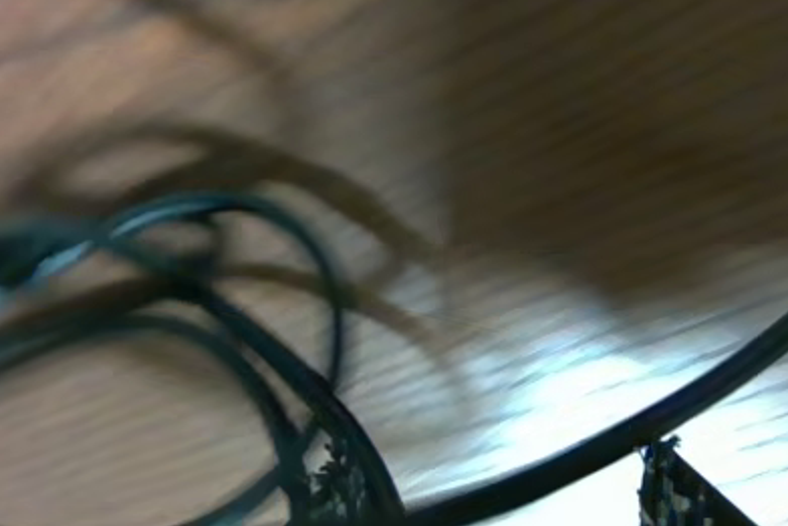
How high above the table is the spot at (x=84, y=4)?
roughly 0.0 cm
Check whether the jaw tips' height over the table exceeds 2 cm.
yes
